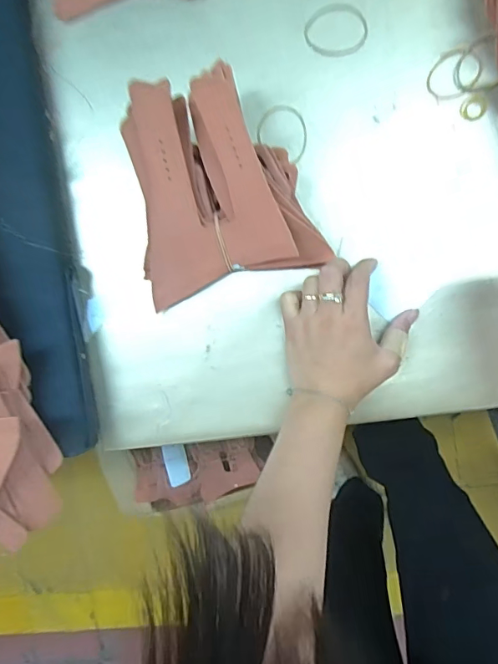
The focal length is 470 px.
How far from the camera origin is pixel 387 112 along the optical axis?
1.380 feet

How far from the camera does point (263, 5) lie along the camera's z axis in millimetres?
430

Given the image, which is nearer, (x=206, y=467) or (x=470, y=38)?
(x=470, y=38)

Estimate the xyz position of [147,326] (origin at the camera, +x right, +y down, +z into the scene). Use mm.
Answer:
(-99, -5, 460)

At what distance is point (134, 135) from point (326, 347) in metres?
0.229

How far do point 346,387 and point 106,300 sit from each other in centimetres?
25.0

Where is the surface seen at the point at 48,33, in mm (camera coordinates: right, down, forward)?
(-192, -284, 448)

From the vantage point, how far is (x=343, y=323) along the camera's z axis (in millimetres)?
390

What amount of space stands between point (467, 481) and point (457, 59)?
0.992m

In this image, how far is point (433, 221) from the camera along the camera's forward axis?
42.6cm

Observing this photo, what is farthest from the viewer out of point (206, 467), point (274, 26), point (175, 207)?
point (206, 467)

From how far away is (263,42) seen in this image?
0.432 meters

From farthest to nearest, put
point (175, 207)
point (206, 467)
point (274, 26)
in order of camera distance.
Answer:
point (206, 467) > point (274, 26) > point (175, 207)

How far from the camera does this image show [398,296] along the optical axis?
0.432 meters

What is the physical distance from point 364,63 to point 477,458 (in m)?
0.981

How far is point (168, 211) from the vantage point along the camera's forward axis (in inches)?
15.41

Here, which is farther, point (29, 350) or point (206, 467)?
point (206, 467)

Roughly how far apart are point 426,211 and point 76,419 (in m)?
0.375

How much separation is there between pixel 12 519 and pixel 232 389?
0.789 ft

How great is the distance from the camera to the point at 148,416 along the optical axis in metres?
0.466

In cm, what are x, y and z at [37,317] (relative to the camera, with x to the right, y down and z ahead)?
(-19.5, -1.3, 43.3)

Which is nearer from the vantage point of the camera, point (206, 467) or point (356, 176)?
point (356, 176)

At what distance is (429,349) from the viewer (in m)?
0.428
